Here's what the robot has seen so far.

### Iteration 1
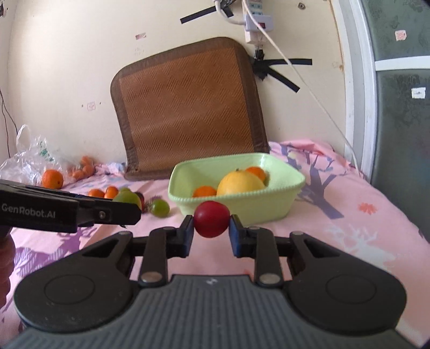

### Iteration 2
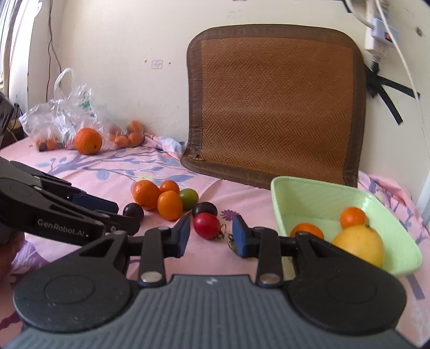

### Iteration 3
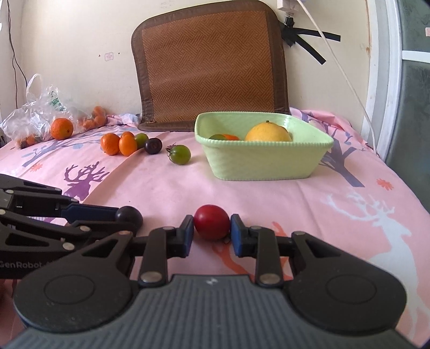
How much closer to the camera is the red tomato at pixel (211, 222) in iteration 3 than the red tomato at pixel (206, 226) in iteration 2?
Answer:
2.6in.
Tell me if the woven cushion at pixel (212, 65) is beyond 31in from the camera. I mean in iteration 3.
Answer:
Nope.
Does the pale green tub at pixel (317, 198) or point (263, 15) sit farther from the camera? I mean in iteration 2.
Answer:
Point (263, 15).
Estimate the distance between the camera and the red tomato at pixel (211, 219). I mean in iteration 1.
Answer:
5.4in.
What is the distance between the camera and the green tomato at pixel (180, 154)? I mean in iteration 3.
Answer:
10.7in.
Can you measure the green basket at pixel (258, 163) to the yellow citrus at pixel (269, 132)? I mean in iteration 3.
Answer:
1.6in.
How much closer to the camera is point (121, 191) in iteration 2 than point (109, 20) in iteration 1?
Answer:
5.7in.
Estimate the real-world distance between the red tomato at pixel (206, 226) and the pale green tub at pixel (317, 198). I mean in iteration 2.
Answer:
6.6in.
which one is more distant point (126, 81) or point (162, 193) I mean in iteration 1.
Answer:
Point (126, 81).
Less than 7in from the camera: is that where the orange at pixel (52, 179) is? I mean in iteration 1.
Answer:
Nope.
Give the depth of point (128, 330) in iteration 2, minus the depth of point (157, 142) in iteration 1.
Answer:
-19.8in.
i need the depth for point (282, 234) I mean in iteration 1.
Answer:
8.6in.
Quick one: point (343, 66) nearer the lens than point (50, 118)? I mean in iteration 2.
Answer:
Yep.
